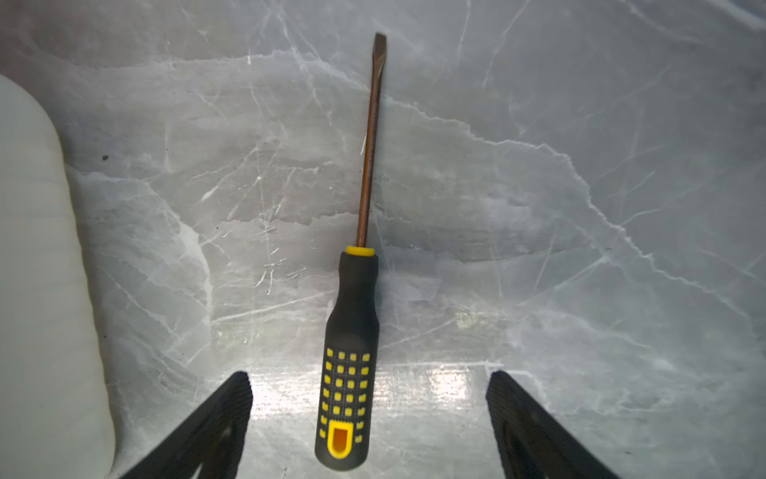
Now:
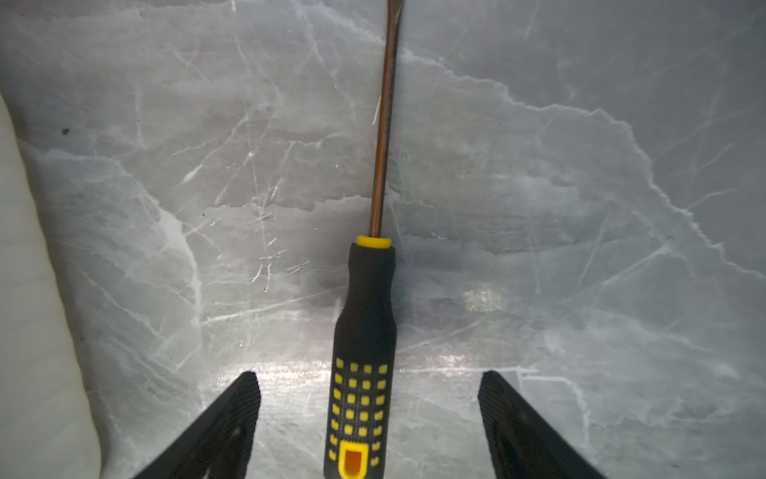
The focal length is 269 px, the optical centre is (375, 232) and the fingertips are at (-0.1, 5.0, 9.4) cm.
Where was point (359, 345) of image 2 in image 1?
[346, 337]
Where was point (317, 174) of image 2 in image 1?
[314, 195]
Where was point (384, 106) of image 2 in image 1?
[369, 139]
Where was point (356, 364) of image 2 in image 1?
[343, 353]
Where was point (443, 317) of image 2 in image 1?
[420, 317]
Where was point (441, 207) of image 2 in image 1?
[417, 223]
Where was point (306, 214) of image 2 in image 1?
[304, 228]
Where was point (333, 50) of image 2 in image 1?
[329, 95]
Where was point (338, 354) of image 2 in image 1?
[329, 345]
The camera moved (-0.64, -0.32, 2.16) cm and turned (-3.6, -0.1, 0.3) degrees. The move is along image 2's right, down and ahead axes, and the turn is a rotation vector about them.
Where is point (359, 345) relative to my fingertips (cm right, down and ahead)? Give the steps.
Match in image 1: (346, 337)
Lens distortion: small
Corrected for the turn = (346, 337) rotated by (3.6, 0.1, -0.3) degrees = (348, 318)
Shift in y = 318 - 345 = -27 px
Pixels from centre = 318 - 232 = 86 px
Depth = (focal length · move down - pixels from centre · move ahead) / shift = (269 · (-0.32) - 86 · 2.16) / (-27) = (-86.08 - 185.76) / (-27) = -271.84 / (-27) = 10.1 cm
Right of the camera ≈ -0.6 cm
Down from the camera ≈ 4.0 cm
Offset = (right, down, depth) - fingertips = (-0.6, 4.0, 10.1) - (-0.1, 5.0, 9.4) = (-0.5, -1.0, 0.7) cm
If I closed now, would that point be between the fingertips? maybe
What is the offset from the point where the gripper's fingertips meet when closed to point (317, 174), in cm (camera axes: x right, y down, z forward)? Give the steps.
Match in image 1: (314, 195)
Lens distortion: small
Corrected for the turn = (314, 195) rotated by (3.6, 0.1, -0.3) degrees = (314, 178)
Shift in y = 178 - 174 = 4 px, too small to triangulate
Estimated depth ≈ 11.5 cm
Right of the camera ≈ -2.5 cm
Down from the camera ≈ -2.3 cm
Offset = (right, down, depth) - fingertips = (-2.5, -2.3, 11.5) - (-0.1, 5.0, 9.4) = (-2.4, -7.3, 2.1) cm
If I closed now, would that point be between the fingertips? no
